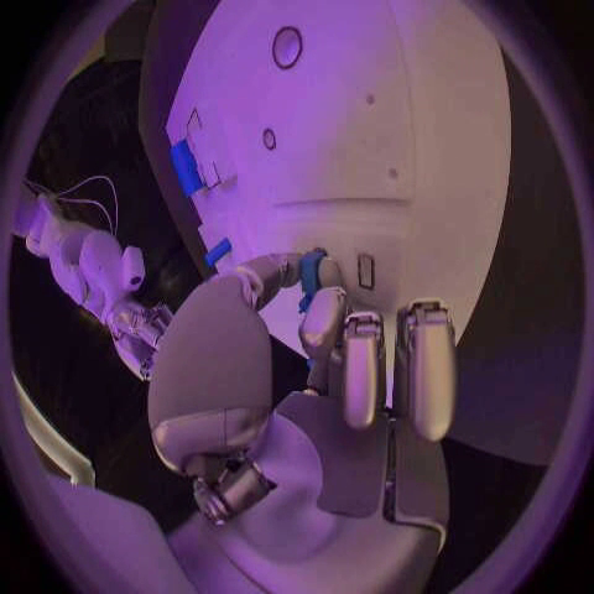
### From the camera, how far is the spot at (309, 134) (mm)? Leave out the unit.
80

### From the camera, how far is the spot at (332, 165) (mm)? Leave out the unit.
84

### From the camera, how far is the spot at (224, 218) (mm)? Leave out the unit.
201

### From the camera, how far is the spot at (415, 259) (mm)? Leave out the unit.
85

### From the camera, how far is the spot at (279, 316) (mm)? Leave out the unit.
265

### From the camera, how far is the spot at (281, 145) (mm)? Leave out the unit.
95

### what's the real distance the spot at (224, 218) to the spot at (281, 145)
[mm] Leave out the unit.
137

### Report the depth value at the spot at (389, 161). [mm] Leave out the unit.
65

